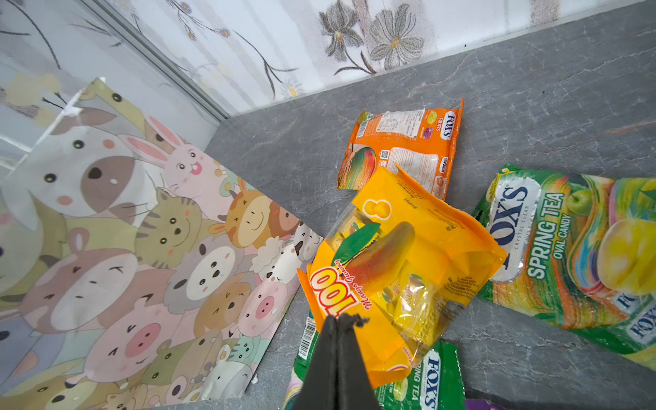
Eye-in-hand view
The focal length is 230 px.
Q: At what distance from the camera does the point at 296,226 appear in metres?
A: 0.295 m
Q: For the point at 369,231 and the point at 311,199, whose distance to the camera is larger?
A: the point at 311,199
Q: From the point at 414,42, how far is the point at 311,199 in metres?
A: 0.326 m
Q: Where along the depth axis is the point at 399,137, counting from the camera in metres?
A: 0.314 m
